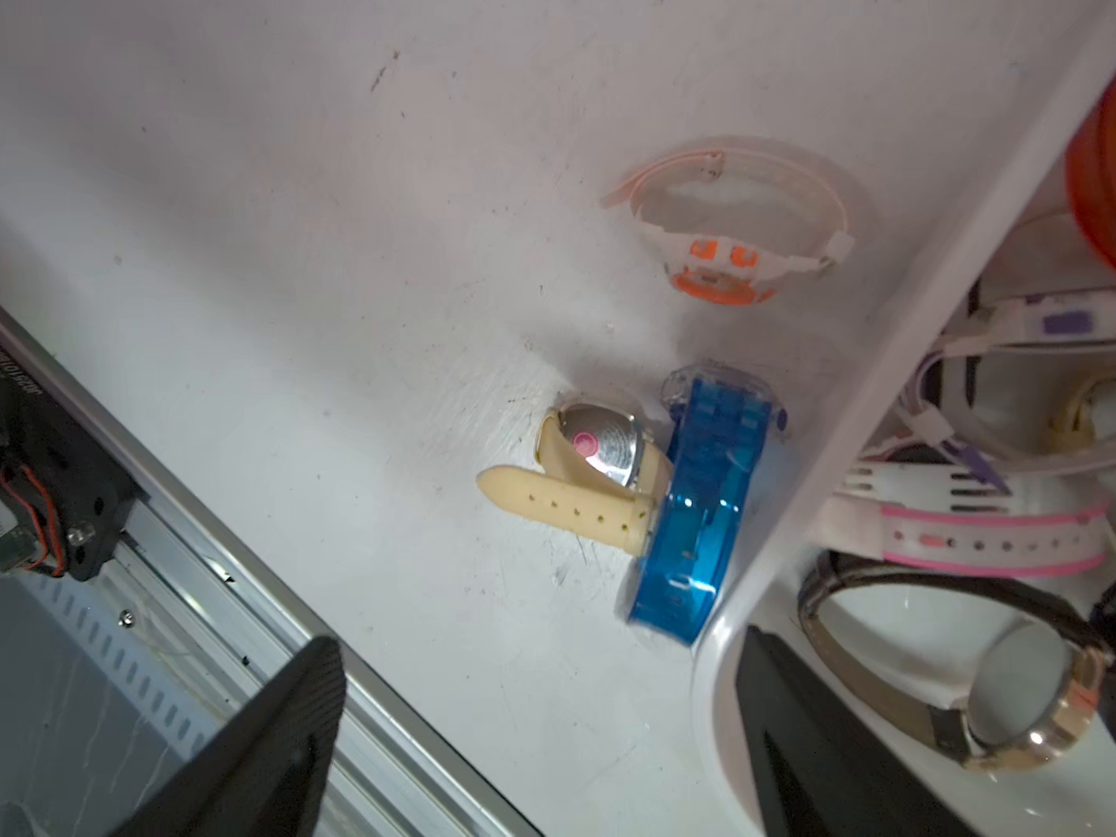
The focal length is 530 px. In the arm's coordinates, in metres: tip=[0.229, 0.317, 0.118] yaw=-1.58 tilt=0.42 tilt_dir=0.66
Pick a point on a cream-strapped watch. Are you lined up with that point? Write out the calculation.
Cream-strapped watch: at (586, 481)
Going straight down, the gripper lands at: (607, 528)
Offset right in the picture ~ -0.007 m
Offset up in the picture ~ 0.012 m
Picture right, in the arm's axes = (cos(yaw), sin(yaw)) = (cos(-1.58), sin(-1.58)) = (-0.009, -1.000)
Picture up, in the arm's axes = (-sin(yaw), cos(yaw)) = (1.000, -0.009)
Move = offset right * picture right + offset up * picture up = -0.007 * (-0.009, -1.000) + 0.012 * (1.000, -0.009) = (0.012, 0.007) m
Goal = tip + move = (0.229, 0.317) + (0.012, 0.007) = (0.241, 0.324) m
Distance to move = sqrt(0.012**2 + 0.007**2) = 0.014 m
Lined up (within 0.02 m)? 0.014 < 0.02, so yes
